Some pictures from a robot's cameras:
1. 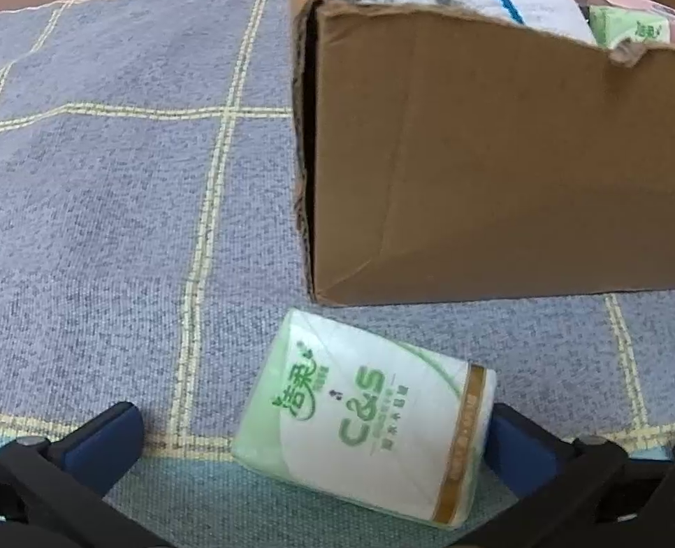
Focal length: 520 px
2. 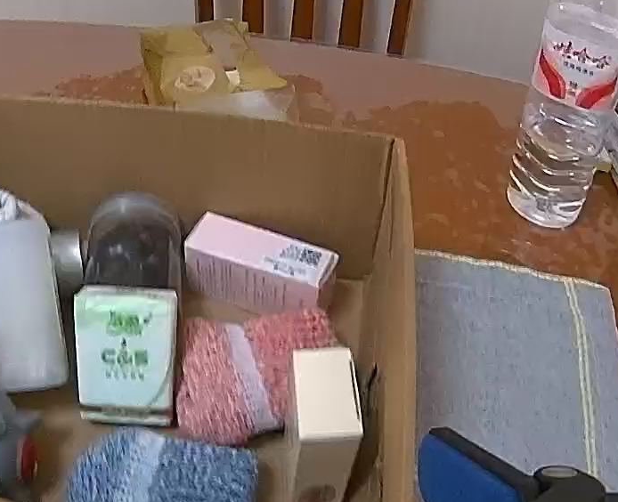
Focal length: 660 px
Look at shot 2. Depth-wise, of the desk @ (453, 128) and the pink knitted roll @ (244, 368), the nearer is the pink knitted roll.
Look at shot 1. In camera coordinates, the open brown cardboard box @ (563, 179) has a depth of 11.6cm.
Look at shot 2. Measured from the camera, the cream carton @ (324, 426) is 23.4cm away.
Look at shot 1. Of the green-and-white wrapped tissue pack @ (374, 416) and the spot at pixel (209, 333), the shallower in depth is the green-and-white wrapped tissue pack @ (374, 416).
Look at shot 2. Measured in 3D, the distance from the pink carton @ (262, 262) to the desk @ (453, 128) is 26.3cm.
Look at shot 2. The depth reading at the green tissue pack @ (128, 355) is 29.0cm.
